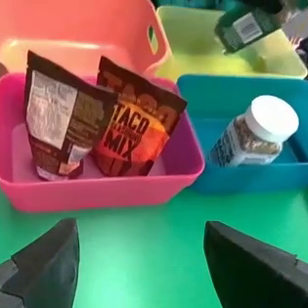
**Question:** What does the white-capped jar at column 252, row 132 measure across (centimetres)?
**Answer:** It measures about 7.2 centimetres.

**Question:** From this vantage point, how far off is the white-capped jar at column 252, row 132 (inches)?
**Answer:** Maybe 11.2 inches.

